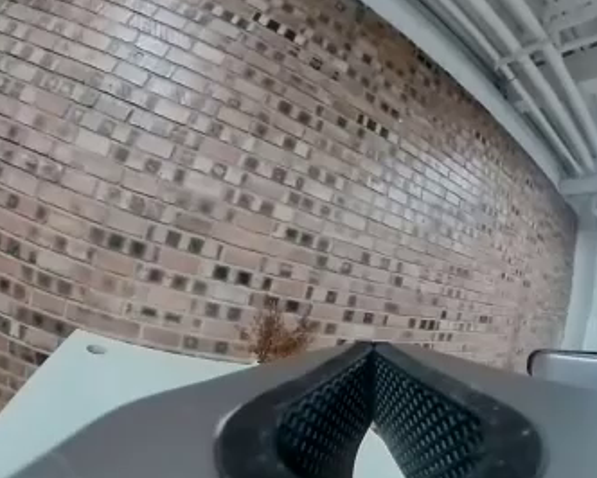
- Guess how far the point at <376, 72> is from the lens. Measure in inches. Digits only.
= 41.5
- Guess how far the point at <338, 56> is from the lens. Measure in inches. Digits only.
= 38.8
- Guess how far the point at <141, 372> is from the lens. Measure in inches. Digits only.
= 26.3
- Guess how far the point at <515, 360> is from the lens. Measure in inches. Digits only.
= 62.8
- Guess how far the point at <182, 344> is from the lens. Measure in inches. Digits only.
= 33.5
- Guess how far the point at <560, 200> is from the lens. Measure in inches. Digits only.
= 74.6
